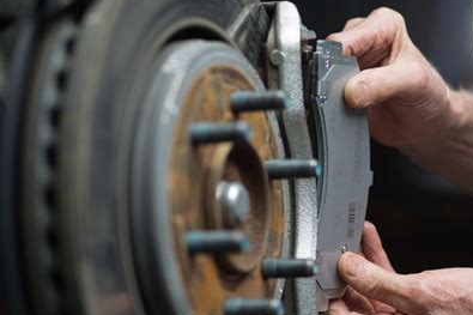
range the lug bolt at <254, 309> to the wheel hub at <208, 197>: 7.6 cm
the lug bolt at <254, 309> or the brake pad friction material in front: the lug bolt
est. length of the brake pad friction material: 20.9 cm
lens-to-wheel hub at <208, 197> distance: 67.8 cm
